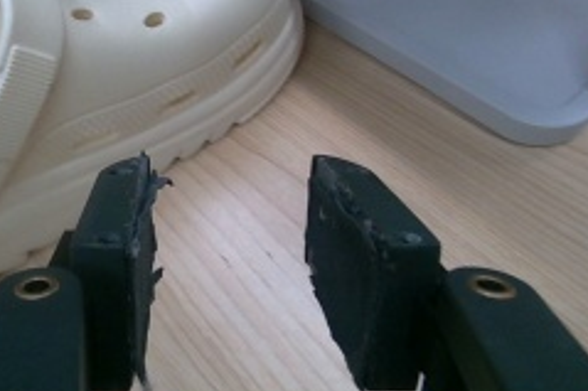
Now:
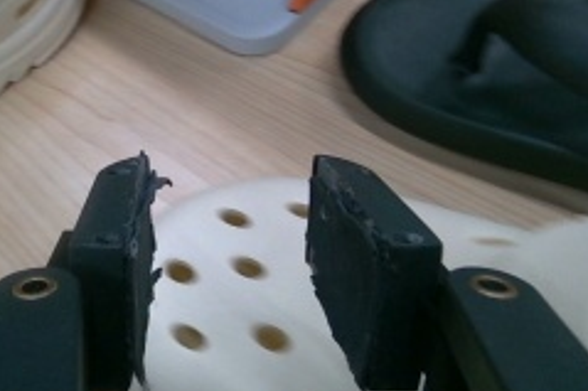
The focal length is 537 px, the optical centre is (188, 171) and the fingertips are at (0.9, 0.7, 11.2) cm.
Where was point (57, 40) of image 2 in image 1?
[268, 94]
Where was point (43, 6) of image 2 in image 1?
[262, 54]
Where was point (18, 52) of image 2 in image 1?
[225, 108]
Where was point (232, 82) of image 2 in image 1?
[506, 180]
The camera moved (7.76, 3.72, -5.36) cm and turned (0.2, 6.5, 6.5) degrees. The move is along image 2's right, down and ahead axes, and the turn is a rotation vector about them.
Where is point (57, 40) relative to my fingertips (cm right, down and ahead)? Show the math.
Match in image 1: (268, 94)
Lens distortion: small
Corrected for the turn = (268, 94) rotated by (-0.2, -6.5, -6.5) degrees = (198, 92)
Parallax in x = 198 - 57 = 141 px
Pixels from centre = 198 - 188 = 10 px
Depth = (focal length × move right - pixels from centre × move ahead) / parallax = (537 × 7.76 - 10 × (-5.36)) / 141 = (4167.12 - (-53.6)) / 141 = 4220.72 / 141 = 29.9 cm
Right of the camera = (x - centre x) × depth / focal length = (57 - 188) × 29.9 / 537 = -7.3 cm
Down from the camera = (y - centre y) × depth / focal length = (40 - 171) × 29.9 / 537 = -7.3 cm
From the fingertips = (right, down, depth) - fingertips = (-7.3, -7.3, 29.9) - (0.9, 0.7, 11.2) = (-8.2, -8.0, 18.7) cm
Between the fingers? no
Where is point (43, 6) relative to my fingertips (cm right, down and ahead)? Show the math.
Match in image 1: (262, 54)
Lens distortion: small
Corrected for the turn = (262, 54) rotated by (-0.2, -6.5, -6.5) degrees = (187, 53)
Parallax in x = 187 - 43 = 144 px
Pixels from centre = 187 - 188 = -1 px
Depth = (focal length × move right - pixels from centre × move ahead) / parallax = (537 × 7.76 - (-1) × (-5.36)) / 144 = (4167.12 - 5.36) / 144 = 4161.76 / 144 = 28.9 cm
Right of the camera ≈ -7.9 cm
Down from the camera ≈ -9.0 cm
From the fingertips = (right, down, depth) - fingertips = (-7.9, -9.0, 28.9) - (0.9, 0.7, 11.2) = (-8.8, -9.7, 17.7) cm
Between the fingers? no
